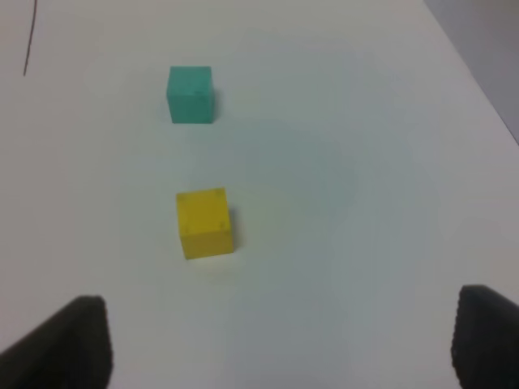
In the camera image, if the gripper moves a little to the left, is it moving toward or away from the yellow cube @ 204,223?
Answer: Toward.
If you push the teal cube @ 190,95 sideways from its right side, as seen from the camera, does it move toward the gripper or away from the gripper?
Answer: Away from the gripper.
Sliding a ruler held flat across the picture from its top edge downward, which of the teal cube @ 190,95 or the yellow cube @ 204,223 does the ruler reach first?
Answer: The teal cube.
